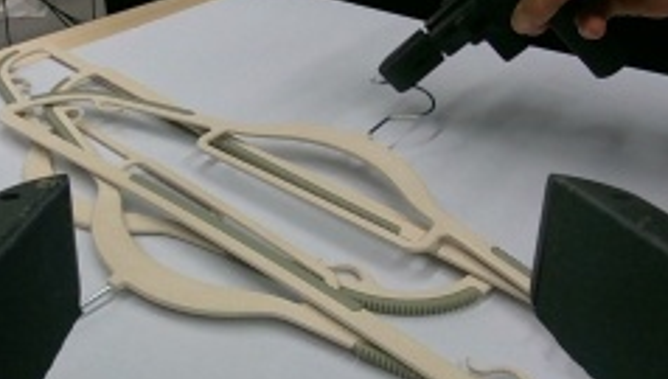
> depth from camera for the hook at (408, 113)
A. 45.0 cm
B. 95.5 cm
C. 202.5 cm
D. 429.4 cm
A
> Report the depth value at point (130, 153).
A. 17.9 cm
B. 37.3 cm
B
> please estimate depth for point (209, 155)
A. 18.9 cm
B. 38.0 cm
B
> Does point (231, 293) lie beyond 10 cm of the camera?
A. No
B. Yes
B
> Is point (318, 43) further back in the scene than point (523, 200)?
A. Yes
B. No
A
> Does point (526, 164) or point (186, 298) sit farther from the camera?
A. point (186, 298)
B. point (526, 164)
B
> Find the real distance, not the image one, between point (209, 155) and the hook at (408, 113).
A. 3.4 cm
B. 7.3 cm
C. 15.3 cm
C
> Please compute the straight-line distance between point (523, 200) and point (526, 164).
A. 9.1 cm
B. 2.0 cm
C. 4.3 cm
C
